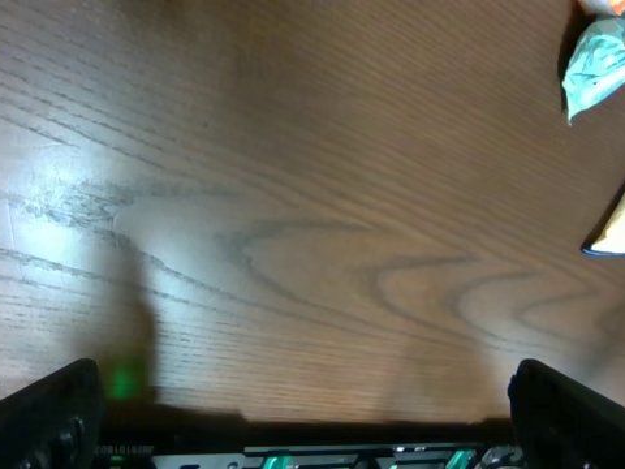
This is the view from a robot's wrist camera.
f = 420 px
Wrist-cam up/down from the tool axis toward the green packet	up
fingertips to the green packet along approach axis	0.229 m
